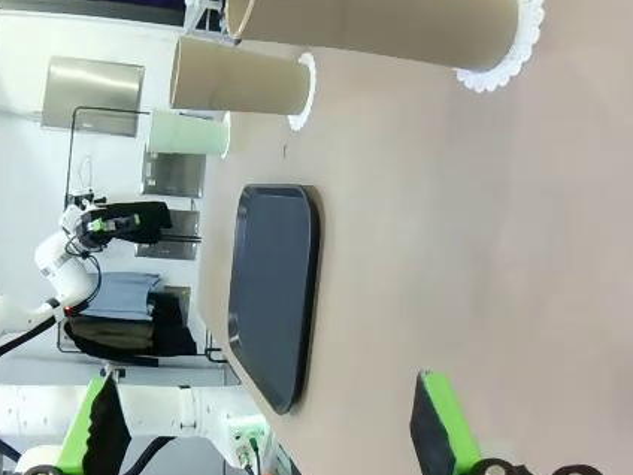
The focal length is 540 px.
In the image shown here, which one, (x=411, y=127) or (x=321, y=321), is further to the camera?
(x=321, y=321)

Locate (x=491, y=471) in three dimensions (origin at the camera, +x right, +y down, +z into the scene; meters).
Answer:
(0.035, 0.045, 0.095)

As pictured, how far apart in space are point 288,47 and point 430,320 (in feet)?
1.58

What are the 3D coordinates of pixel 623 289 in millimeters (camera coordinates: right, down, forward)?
(138, 23, 216)

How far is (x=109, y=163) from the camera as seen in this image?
4034 mm

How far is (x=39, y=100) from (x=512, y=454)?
443.7cm

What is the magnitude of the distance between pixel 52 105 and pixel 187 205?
137.6 cm

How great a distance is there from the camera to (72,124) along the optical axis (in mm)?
3920

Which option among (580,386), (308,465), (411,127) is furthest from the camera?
(308,465)

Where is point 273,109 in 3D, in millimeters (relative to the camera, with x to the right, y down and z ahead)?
(-49, -152, 634)

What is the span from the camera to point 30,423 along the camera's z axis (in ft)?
3.04

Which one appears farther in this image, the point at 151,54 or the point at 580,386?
the point at 151,54

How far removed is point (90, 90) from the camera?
3943 millimetres

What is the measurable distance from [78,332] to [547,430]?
3.96 metres

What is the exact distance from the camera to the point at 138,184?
411.4 centimetres

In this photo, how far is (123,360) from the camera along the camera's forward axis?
13.080ft

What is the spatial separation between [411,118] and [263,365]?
42.8cm

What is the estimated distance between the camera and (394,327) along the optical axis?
1.335ft

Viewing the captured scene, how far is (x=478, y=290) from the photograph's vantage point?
31.8cm

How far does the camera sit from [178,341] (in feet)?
13.57

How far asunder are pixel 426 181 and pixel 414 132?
0.142ft

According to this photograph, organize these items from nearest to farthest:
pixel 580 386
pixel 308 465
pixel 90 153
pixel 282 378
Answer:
pixel 580 386, pixel 308 465, pixel 282 378, pixel 90 153

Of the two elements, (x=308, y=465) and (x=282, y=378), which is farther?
(x=282, y=378)
